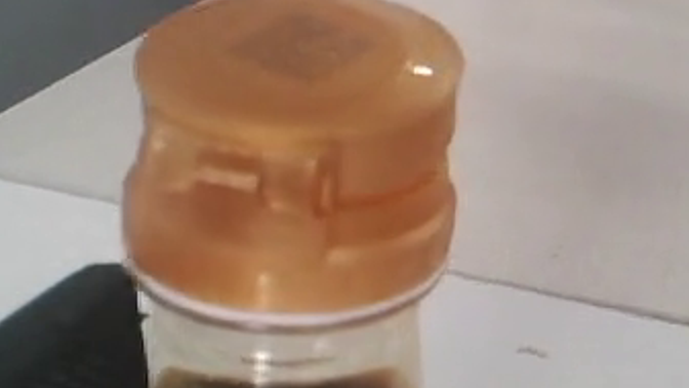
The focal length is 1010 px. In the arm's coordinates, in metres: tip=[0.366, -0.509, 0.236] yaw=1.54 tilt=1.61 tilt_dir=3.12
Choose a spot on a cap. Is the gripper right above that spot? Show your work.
Cap: at (294, 132)
Where the gripper would land: below the picture
Offset right in the picture: about -0.025 m
Offset up in the picture: about -0.006 m, after correcting for the viewing angle (in raw pixels, the point is above the landing spot)
Picture right, in the arm's axes = (cos(yaw), sin(yaw)) = (cos(1.54), sin(1.54)) = (0.031, 1.000)
Picture up, in the arm's axes = (-sin(yaw), cos(yaw)) = (-1.000, 0.031)
Move = offset right * picture right + offset up * picture up = -0.025 * (0.031, 1.000) + (-0.006) * (-1.000, 0.031) = (0.005, -0.025) m
Target = tip + move = (0.366, -0.509) + (0.005, -0.025) = (0.371, -0.534) m
Distance to move = sqrt(0.005^2 + (-0.025)^2) = 0.025 m
Lined up (within 0.02 m)? 0.025 >= 0.02, so no
